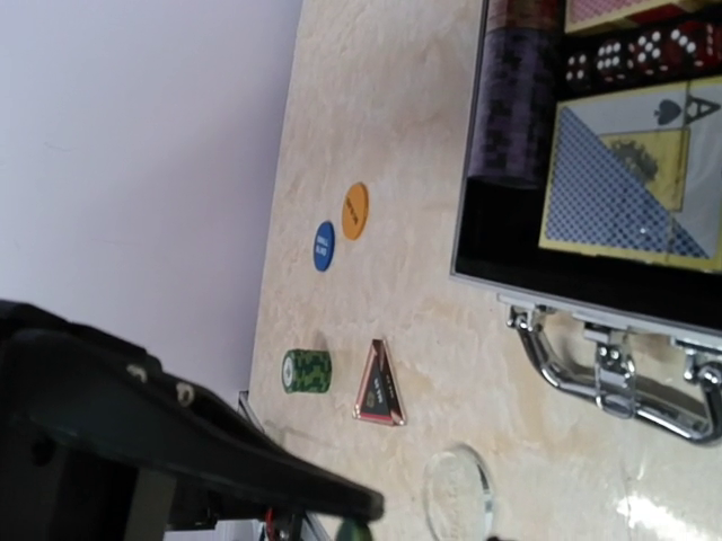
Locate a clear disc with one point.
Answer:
[461,496]

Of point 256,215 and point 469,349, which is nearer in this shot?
point 469,349

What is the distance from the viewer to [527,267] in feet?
0.80

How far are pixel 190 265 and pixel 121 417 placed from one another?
0.67m

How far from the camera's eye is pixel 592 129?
21.7 cm

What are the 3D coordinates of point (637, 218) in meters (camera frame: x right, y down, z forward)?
(0.102, -0.019, 0.195)

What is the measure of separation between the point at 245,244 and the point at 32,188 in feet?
0.95

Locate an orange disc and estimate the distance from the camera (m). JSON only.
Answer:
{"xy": [355, 210], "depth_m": 0.492}

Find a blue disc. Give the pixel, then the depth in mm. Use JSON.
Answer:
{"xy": [324, 244], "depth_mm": 556}

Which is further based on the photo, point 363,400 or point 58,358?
point 363,400

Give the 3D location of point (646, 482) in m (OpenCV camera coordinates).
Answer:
(0.115, 0.084, 0.204)

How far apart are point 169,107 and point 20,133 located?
193mm

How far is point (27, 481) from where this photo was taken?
11.4 centimetres

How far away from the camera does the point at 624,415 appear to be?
0.20 metres

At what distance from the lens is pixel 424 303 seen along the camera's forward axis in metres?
0.38

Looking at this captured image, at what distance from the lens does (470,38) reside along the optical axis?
1.153 ft

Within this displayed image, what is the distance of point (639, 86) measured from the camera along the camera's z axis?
206 mm

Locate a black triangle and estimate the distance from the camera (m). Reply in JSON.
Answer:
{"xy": [380, 387], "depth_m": 0.410}

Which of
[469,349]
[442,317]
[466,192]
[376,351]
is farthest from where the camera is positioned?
[376,351]

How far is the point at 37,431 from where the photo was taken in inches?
4.54

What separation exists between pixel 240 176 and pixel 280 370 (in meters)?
0.27
